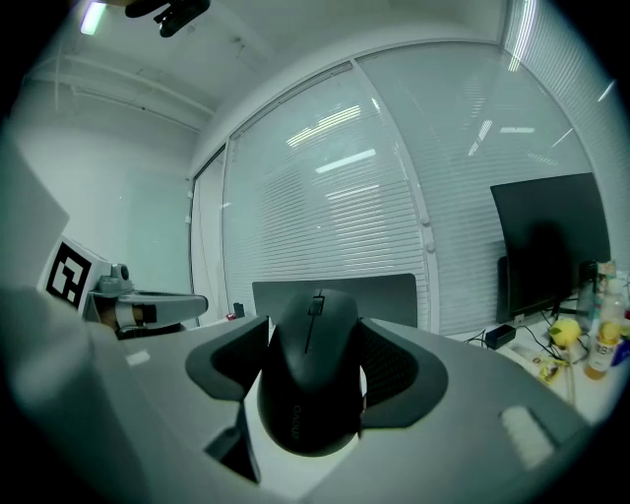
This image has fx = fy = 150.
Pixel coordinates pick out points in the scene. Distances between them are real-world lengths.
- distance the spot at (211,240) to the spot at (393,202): 189 centimeters
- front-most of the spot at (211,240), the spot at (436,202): the spot at (436,202)
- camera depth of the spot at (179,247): 135 centimeters
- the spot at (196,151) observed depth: 151 centimeters
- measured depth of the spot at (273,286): 71 centimeters
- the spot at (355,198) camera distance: 57 centimeters
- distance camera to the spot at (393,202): 50 centimeters
